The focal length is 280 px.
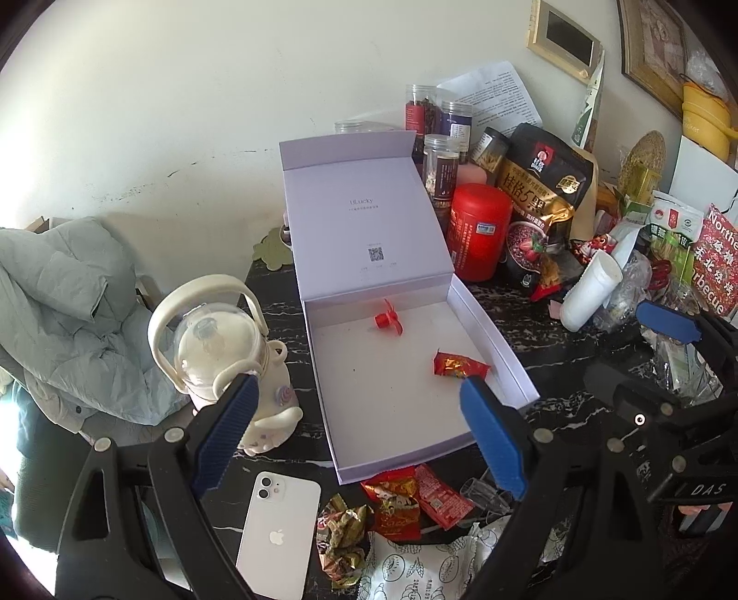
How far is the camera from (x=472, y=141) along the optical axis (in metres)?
0.475

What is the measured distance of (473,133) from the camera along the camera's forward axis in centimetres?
46.9

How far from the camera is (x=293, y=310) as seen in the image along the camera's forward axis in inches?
17.35

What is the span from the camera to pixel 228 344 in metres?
0.190

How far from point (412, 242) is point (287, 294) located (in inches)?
8.79

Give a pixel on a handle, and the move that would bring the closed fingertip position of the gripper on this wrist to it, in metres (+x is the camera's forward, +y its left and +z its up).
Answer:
(255, 309), offset (0.084, 0.083, 0.024)

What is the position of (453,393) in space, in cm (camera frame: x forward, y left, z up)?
(32.1, -11.5, -11.9)

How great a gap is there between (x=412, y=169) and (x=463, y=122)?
13.4 cm

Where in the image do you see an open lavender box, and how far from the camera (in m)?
(517,365), 0.287 m

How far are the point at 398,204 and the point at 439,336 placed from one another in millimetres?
209

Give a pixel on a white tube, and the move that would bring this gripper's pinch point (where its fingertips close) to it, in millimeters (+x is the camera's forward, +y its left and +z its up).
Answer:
[588, 296], offset (201, -352, 34)

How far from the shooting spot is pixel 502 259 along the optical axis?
1.556ft

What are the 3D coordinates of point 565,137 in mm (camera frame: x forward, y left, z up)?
(477, -503, 388)

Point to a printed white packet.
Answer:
(425, 568)

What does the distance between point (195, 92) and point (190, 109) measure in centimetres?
4.0

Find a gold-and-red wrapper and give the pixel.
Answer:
(344, 531)

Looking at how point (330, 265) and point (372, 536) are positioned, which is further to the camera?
point (330, 265)

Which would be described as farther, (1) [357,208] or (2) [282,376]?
(1) [357,208]

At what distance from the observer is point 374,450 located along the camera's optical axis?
10.82 inches

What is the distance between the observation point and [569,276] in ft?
1.300

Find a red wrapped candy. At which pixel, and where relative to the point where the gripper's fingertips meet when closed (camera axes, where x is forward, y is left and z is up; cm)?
(458,365), offset (18.2, -11.5, -4.7)

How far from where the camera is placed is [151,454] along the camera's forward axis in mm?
53

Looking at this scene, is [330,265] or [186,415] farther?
[186,415]
